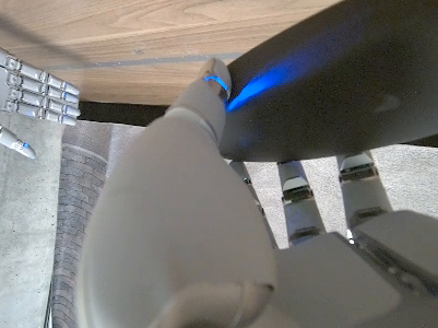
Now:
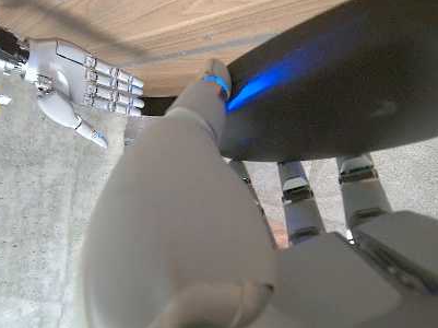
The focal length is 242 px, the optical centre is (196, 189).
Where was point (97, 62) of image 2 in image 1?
[23, 66]
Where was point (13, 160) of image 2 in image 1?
out of view
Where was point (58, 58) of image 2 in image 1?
out of view
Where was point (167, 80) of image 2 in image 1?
[107, 87]
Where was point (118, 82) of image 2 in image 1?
[49, 88]
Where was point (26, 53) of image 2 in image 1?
out of view
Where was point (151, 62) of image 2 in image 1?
[87, 68]
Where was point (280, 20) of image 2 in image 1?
[205, 44]
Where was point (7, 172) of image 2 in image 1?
out of view
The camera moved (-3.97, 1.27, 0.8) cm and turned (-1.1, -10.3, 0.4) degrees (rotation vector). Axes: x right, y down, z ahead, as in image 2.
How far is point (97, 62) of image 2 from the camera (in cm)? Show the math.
Same point in image 1: (23, 66)
Lens distortion: small, but non-square pixels can throw off triangulation
Depth by eye ≈ 46.0 cm
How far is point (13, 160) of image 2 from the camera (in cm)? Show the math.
Same point in image 1: out of view, so can't triangulate
Depth by eye ≈ 76.4 cm
